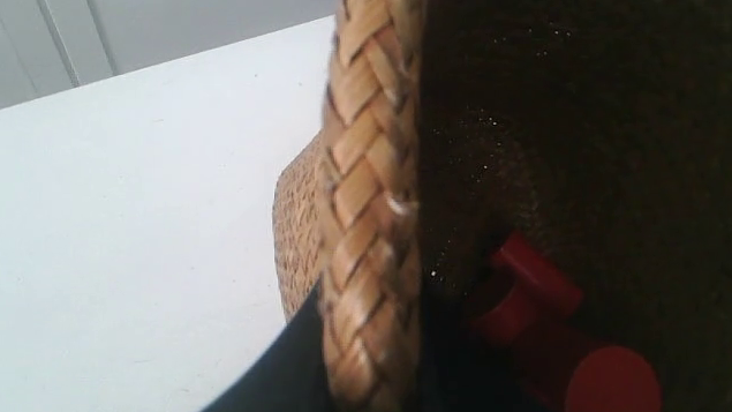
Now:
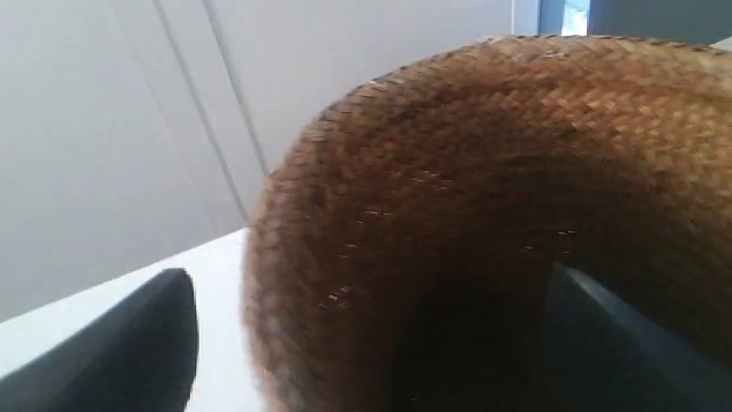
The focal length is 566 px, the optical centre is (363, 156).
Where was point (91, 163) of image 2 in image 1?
out of view
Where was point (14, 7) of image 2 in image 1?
out of view
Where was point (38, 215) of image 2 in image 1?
out of view
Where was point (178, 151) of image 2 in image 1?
out of view
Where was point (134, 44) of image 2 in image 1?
out of view
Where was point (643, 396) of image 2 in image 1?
on the gripper
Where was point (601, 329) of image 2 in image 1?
on the gripper
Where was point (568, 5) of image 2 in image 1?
out of view
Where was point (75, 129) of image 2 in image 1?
out of view
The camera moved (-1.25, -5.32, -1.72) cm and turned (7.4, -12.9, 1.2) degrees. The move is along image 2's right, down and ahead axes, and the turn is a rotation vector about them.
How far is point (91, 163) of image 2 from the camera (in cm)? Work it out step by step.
Match in image 1: out of view, so can't triangulate
Depth ≈ 66.4 cm
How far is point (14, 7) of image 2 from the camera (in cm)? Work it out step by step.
Match in image 1: out of view, so can't triangulate
Depth ≈ 55.2 cm
